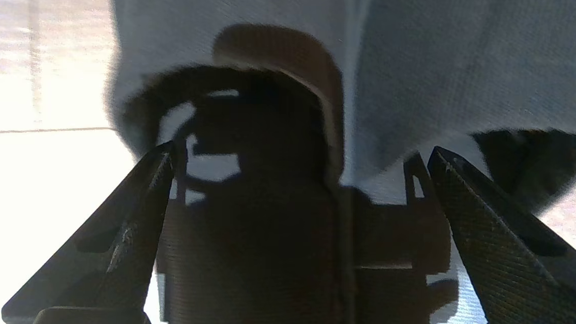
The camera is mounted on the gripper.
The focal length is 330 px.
Q: what is distance of the surface at [77, 109] to the camera
A: Estimated at 0.137 m.
Q: How far is the surface at [80, 90] from me, looking through this camera?
A: The camera is 0.137 m from the surface at [80, 90].
Q: How far does the surface at [71, 76] lie from the point of view of this shot?
A: Close to 0.136 m.
Q: Depth estimate for the surface at [24, 108], please.
A: Approximately 0.134 m.
